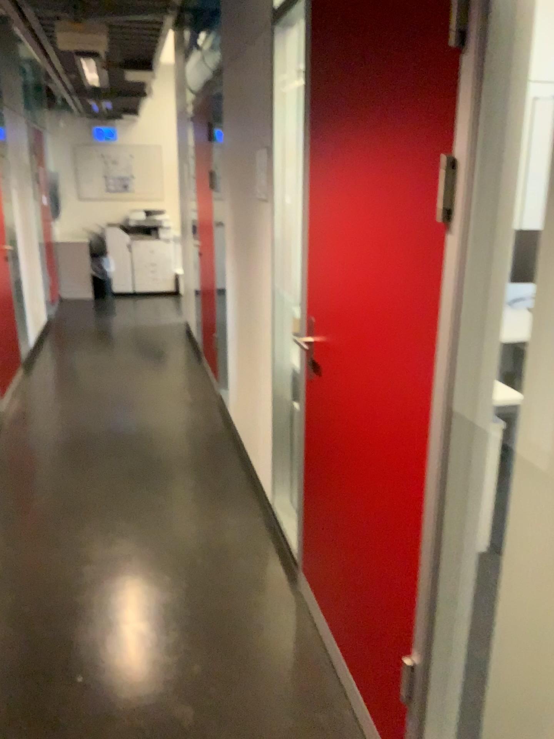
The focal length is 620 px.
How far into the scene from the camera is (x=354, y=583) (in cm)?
188

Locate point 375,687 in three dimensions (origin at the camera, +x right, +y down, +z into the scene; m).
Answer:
(0.28, 0.91, 1.74)

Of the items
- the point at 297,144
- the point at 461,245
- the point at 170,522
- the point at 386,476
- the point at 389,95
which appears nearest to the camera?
the point at 461,245

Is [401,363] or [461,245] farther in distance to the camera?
[401,363]

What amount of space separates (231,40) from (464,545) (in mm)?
2664

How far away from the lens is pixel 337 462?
78.3 inches

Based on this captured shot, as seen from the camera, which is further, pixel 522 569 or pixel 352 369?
pixel 352 369

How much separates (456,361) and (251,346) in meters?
2.11

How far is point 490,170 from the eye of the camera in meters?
1.12

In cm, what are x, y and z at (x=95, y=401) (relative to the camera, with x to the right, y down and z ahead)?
(-137, 30, 470)

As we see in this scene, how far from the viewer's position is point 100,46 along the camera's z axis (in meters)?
3.17

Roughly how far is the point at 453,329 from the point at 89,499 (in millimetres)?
2537

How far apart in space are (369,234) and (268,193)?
130 centimetres

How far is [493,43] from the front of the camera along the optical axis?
3.43ft

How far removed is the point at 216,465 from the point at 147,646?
1.51 metres

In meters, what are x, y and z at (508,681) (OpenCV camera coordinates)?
(0.48, 0.67, 1.30)

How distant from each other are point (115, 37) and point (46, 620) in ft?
8.96

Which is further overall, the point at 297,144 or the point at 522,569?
the point at 297,144

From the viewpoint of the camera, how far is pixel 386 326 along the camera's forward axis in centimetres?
154

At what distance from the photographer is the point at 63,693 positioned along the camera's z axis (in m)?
2.01

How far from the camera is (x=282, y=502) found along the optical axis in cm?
294

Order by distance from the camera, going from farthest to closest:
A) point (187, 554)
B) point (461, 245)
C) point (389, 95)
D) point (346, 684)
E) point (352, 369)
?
point (187, 554) > point (346, 684) > point (352, 369) > point (389, 95) > point (461, 245)

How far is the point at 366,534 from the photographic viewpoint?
5.78 ft
